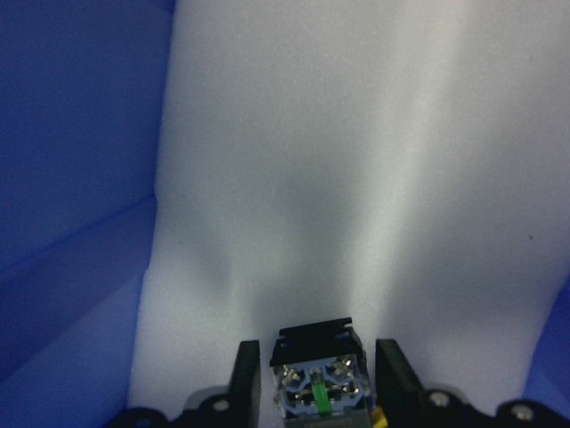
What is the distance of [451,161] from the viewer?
166 millimetres

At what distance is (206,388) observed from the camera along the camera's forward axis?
207 millimetres

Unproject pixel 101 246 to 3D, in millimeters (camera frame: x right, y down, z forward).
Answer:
(-68, 13, 149)

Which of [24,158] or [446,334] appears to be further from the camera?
[446,334]

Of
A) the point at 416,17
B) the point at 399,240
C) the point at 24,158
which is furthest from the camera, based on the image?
the point at 399,240

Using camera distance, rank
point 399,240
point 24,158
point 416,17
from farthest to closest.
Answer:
point 399,240 → point 416,17 → point 24,158

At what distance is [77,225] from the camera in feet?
0.436

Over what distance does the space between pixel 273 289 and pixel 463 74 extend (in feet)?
0.392

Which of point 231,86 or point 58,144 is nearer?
point 58,144

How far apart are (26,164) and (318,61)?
0.109 metres

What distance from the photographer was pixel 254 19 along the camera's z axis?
0.162 meters

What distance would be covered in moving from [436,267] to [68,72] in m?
0.153

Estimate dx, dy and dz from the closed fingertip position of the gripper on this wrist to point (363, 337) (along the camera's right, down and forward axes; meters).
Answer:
(0.023, -0.002, 0.030)

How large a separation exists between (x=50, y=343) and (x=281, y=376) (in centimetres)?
8.5

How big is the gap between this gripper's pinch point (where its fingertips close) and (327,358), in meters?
0.005

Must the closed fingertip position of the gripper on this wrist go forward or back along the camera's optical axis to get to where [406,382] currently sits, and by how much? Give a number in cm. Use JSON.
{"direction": "back", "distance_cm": 4.0}

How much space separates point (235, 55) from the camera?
166 millimetres

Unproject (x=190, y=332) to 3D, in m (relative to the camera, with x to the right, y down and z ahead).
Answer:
(-0.049, 0.059, 0.200)

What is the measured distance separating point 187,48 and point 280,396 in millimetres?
146

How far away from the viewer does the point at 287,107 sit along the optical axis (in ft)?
0.554

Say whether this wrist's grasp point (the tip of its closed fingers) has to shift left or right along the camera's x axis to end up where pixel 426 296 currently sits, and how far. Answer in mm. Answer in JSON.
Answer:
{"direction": "right", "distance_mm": 49}

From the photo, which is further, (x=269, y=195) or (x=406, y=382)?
(x=269, y=195)

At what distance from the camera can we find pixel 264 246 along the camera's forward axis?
18.5cm

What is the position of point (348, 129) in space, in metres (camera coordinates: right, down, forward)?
(0.024, -0.033, 0.168)

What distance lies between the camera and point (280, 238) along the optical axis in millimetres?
183

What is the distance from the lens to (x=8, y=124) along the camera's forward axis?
9.7 cm
